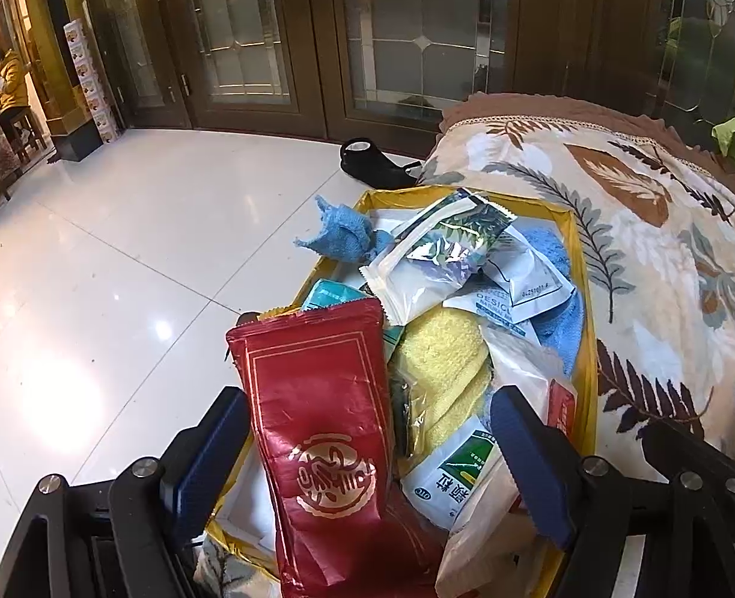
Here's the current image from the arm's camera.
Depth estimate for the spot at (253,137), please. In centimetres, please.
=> 144.7 cm
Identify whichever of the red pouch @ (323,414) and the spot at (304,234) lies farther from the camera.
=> the spot at (304,234)
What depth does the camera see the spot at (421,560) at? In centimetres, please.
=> 12.8 cm
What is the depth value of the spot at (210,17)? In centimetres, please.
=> 110.1 cm
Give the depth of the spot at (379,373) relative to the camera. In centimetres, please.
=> 17.3 cm
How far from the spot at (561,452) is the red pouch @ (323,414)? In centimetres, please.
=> 10.7 cm
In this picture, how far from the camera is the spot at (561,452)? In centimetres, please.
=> 7.6 cm
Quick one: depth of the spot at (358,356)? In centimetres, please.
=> 17.5 cm
